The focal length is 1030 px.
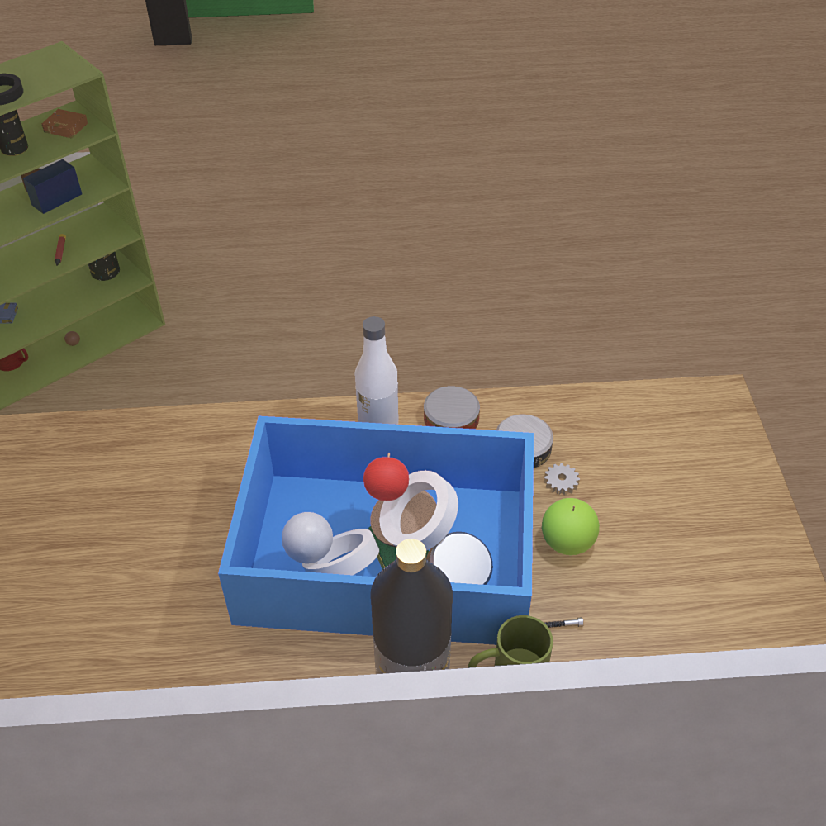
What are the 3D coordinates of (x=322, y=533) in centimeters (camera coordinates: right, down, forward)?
(-11.6, 15.4, 132.4)

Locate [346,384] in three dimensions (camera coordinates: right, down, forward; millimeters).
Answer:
(-187, -80, 2912)

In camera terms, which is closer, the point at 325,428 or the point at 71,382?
the point at 325,428

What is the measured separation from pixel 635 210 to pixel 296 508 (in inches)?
91.60

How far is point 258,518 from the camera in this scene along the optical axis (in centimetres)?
142.1

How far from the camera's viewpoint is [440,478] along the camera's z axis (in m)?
1.356

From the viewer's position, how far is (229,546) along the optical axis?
1.283 meters

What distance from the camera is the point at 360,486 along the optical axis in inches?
58.81

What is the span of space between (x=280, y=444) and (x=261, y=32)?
3292 millimetres

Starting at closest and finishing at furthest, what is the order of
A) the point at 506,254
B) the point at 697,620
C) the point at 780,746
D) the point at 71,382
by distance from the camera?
the point at 780,746 < the point at 697,620 < the point at 71,382 < the point at 506,254

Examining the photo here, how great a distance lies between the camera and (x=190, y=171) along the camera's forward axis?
361.7cm

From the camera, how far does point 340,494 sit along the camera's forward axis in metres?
1.485

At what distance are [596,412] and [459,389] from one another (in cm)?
21.5

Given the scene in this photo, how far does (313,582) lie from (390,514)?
0.171m

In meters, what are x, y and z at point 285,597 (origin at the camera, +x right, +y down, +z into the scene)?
(-0.159, 0.229, 1.283)

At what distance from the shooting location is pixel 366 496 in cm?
148.2

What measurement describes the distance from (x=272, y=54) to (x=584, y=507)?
129.65 inches

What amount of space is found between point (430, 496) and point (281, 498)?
0.223 meters

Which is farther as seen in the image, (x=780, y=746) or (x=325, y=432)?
(x=325, y=432)

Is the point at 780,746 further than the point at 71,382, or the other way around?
the point at 71,382

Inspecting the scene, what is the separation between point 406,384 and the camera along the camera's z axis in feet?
9.548

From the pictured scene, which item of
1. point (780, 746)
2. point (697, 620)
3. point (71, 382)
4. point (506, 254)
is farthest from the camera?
point (506, 254)

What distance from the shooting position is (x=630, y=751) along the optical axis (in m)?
0.771
